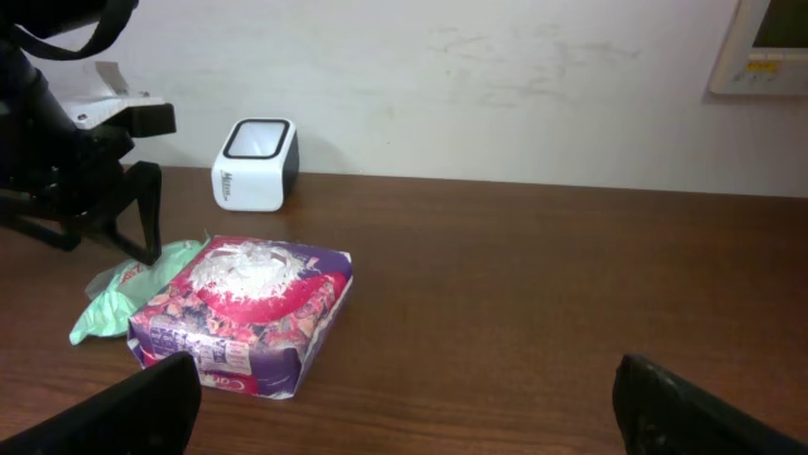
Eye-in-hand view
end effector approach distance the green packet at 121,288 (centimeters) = 20.0
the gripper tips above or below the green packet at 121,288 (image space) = below
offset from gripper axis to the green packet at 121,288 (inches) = left: 8.8; down: 4.3
